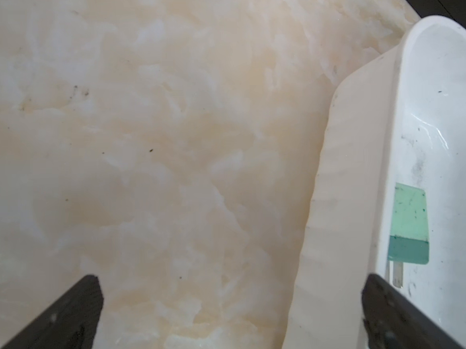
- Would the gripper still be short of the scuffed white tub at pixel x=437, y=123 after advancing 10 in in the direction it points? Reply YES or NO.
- NO
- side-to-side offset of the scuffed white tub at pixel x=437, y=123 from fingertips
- It comes to 169 mm to the right.
